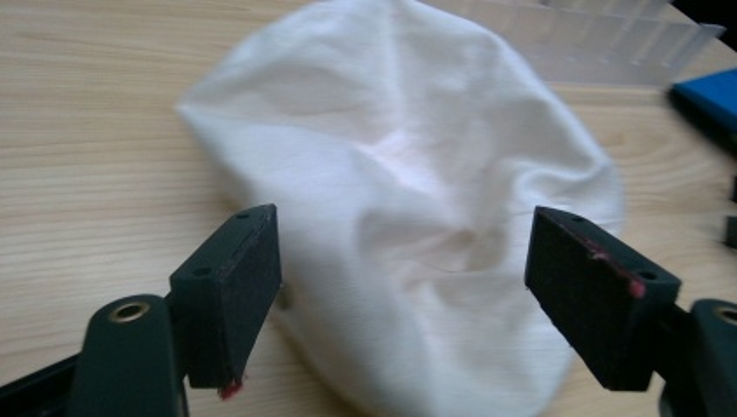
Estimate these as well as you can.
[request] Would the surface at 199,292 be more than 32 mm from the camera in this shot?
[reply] yep
